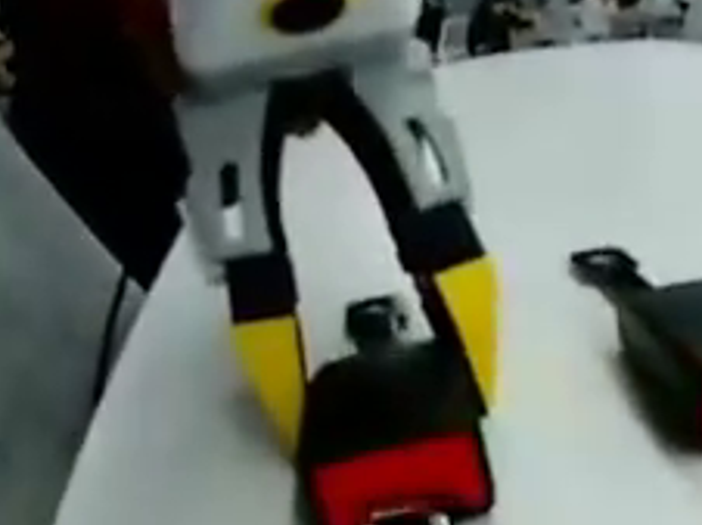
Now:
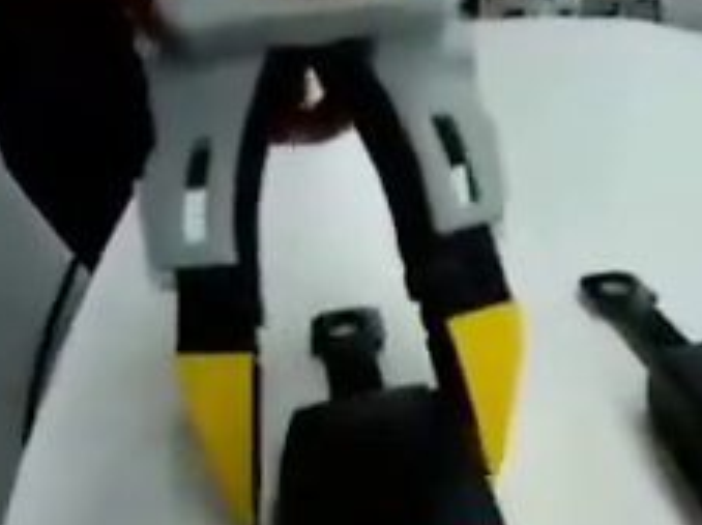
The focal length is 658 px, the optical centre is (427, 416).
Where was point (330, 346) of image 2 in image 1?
[361, 322]
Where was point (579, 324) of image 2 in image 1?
[567, 290]
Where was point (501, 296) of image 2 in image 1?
[475, 253]
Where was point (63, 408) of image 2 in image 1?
[124, 390]
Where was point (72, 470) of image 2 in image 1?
[132, 433]
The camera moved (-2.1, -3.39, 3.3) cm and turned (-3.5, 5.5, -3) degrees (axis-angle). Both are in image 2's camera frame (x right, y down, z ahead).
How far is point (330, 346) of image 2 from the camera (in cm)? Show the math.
Same point in image 1: (361, 322)
Lens distortion: small
Without the rotation = (361, 322) rotated by (3.5, -5.5, 3) degrees = (302, 274)
Disparity in y = 274 - 346 = -72 px
Pixels from centre = 274 - 416 = -142 px
Depth = (focal length * move down - pixels from centre * move ahead) / disparity = (658 * (-3.39) - (-142) * 3.3) / (-72) = (-2230.62 - (-468.6)) / (-72) = -1762.02 / (-72) = 24.5 cm
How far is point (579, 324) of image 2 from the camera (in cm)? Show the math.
Same point in image 1: (567, 290)
Lens distortion: small
Without the rotation = (567, 290) rotated by (3.5, -5.5, 3) degrees = (511, 256)
Disparity in x = 511 - 579 = -68 px
Pixels from centre = 511 - 427 = 84 px
Depth = (focal length * move right - pixels from centre * move ahead) / disparity = (658 * (-2.1) - 84 * 3.3) / (-68) = (-1381.8 - 277.2) / (-68) = -1659 / (-68) = 24.4 cm
